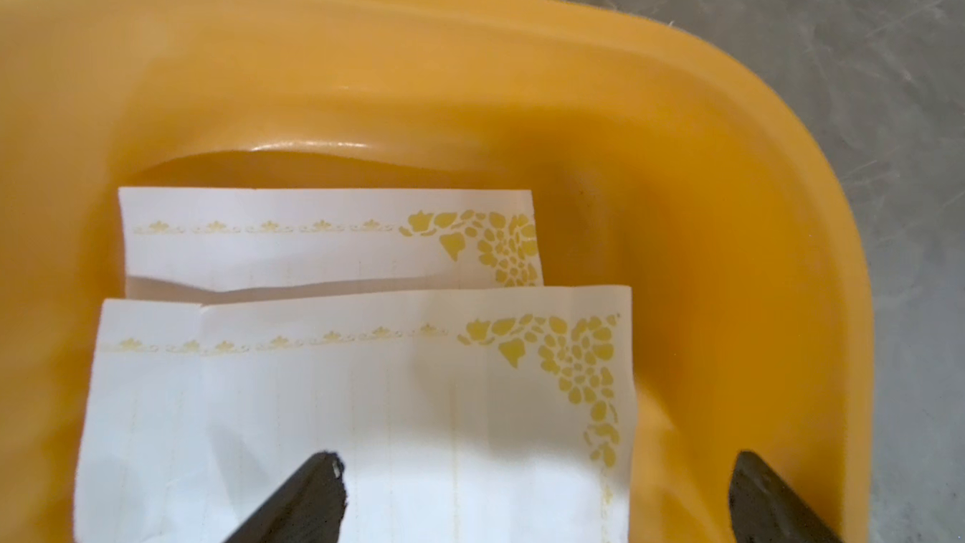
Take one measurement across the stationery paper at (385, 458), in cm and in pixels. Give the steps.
Real size ≈ 12.7 cm
Endpoints: (79, 458), (629, 458)
Size in pixels = 629 - 79 = 550 px
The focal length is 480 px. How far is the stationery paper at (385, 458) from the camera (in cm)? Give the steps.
Depth = focal length · real size / size in pixels = 480 · 12.7 / 550 = 11.1 cm
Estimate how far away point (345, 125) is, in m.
0.123
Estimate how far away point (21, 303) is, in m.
0.100
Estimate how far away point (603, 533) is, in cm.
12.0
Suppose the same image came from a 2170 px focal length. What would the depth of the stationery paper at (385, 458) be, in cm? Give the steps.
Depth = focal length · real size / size in pixels = 2170 · 12.7 / 550 = 50.1 cm
